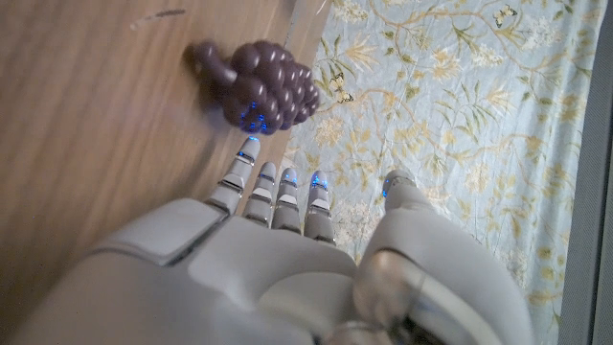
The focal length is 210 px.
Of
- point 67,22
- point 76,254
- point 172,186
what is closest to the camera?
point 67,22

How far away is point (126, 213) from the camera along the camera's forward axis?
0.394 feet

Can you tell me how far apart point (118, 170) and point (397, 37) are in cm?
71.7

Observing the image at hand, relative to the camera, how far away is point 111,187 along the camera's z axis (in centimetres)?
10.7

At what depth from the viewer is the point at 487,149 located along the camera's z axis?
589 millimetres

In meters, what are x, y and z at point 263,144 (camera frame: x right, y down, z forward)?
(-0.075, -0.054, 0.348)

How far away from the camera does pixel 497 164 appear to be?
58.6 centimetres

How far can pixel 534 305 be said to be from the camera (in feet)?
1.781

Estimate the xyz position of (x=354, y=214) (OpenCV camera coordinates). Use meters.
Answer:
(0.114, 0.080, 0.545)

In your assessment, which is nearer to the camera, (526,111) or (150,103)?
(150,103)

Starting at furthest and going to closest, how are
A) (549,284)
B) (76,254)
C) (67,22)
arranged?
(549,284) → (76,254) → (67,22)

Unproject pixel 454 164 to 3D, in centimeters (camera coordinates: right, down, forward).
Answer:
(39.0, -4.0, 57.8)

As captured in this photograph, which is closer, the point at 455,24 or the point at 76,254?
the point at 76,254

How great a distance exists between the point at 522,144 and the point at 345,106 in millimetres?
506

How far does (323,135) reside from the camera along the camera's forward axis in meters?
0.565

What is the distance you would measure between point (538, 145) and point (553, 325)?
43.1 centimetres

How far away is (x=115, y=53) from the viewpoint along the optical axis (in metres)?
0.090

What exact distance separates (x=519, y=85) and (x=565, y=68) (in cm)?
15.5

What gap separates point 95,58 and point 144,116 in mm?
32

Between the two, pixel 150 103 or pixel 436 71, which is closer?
pixel 150 103

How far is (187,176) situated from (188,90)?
0.199 feet

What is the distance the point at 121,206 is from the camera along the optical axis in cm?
11.5

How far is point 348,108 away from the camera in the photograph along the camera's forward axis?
57.8 centimetres
